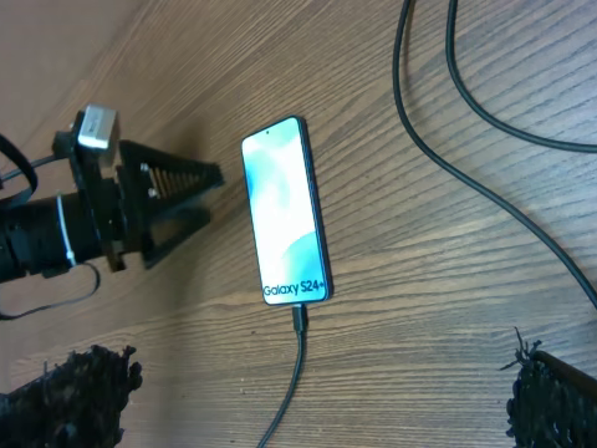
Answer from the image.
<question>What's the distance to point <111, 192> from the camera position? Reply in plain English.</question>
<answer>The camera is separated from point <111, 192> by 31.9 cm.</answer>
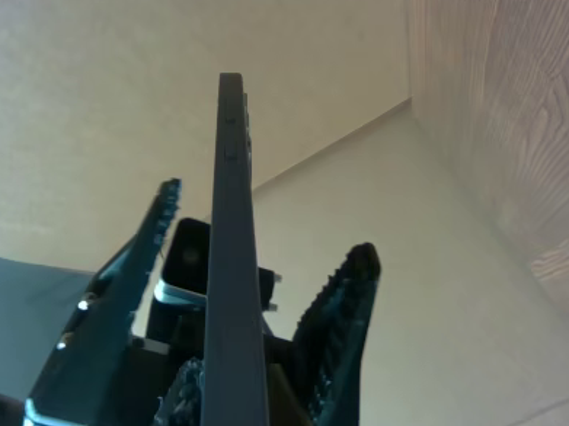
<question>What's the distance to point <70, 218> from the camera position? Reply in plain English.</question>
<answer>The camera is separated from point <70, 218> by 76.0 cm.</answer>
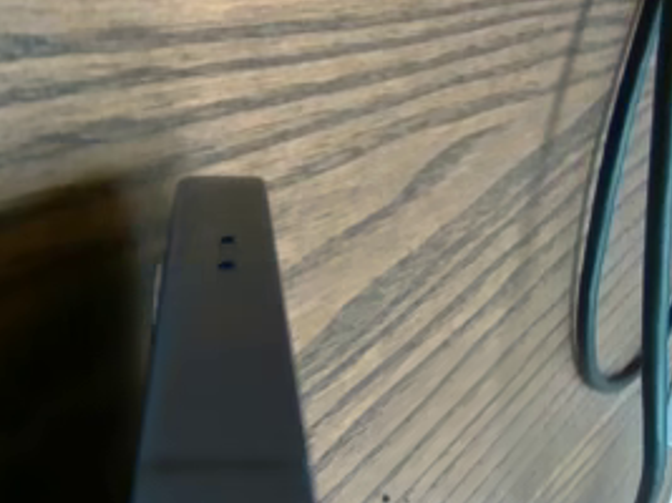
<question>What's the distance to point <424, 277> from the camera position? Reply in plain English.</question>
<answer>The camera is separated from point <424, 277> by 13.9 cm.</answer>
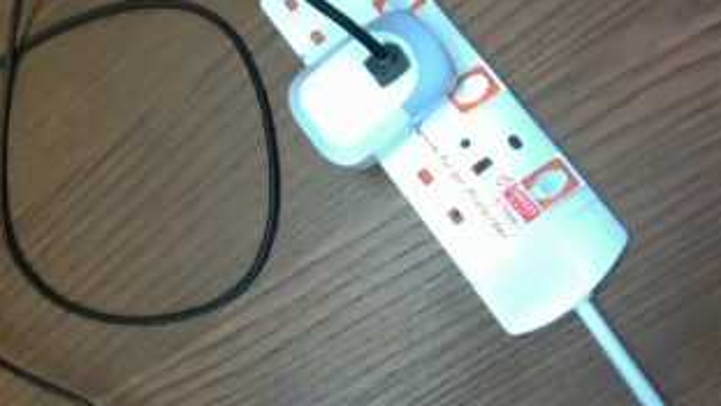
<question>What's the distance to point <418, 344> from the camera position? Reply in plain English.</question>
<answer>The camera is separated from point <418, 344> by 38.0 cm.</answer>
